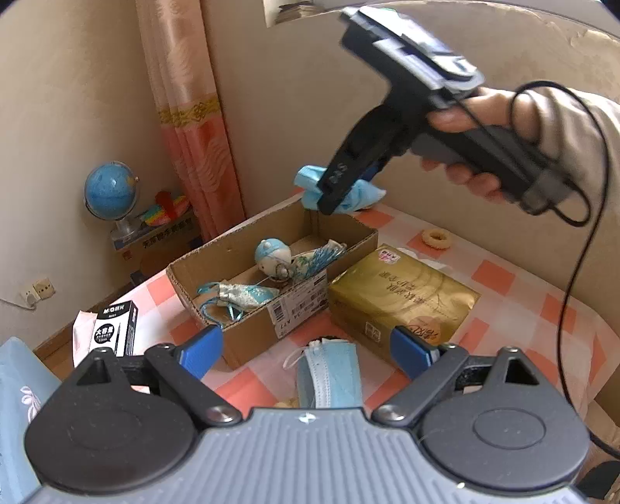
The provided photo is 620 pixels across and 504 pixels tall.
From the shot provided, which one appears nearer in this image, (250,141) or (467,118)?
(467,118)

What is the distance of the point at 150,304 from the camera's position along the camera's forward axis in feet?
1.237

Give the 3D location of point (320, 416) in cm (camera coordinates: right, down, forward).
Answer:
(0.3, 3.6, 6.0)

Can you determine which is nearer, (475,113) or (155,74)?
(475,113)

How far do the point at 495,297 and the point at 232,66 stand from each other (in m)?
0.781

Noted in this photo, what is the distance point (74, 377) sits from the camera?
63mm

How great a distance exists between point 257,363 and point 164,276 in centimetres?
22.8

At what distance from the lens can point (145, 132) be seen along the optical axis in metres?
0.940

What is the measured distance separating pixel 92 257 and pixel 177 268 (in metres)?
0.975

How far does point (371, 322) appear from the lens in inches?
10.28

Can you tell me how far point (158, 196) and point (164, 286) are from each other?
2.765 feet

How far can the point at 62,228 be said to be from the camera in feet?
2.724

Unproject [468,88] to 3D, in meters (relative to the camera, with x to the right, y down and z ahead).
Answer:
(0.106, -0.113, 0.144)

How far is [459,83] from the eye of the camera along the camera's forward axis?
5.63 inches

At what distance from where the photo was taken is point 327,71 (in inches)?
17.55

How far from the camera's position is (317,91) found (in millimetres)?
490
